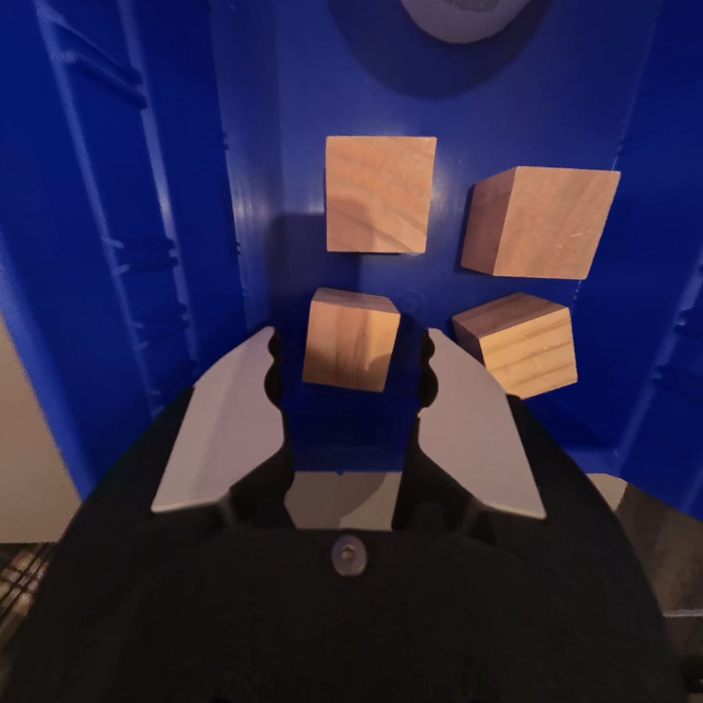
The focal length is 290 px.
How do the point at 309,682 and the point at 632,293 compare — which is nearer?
the point at 309,682

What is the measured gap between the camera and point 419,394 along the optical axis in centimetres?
10.8

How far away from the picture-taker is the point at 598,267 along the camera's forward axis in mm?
148

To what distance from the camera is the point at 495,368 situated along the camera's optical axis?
0.135 m

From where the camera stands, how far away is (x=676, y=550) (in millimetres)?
1328

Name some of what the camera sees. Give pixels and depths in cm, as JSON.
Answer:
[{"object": "blue bin", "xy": [114, 228], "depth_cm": 8.2}, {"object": "wooden cube", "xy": [352, 342], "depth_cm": 13.1}]

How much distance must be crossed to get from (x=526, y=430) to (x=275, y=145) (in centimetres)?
15.2

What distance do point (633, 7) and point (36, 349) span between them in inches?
9.32

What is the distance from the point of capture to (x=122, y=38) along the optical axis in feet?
0.268

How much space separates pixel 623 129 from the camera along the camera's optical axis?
134 mm

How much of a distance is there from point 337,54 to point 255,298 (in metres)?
0.113

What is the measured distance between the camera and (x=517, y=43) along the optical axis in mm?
123

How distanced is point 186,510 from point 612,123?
0.707 feet

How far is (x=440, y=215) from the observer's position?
0.147 metres

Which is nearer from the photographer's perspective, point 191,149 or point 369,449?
point 191,149

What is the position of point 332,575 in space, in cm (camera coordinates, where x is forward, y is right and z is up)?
(4.7, -0.3, -3.5)

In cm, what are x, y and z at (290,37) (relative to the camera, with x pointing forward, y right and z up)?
(12.2, -2.5, 13.0)

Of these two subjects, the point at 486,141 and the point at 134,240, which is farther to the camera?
the point at 486,141
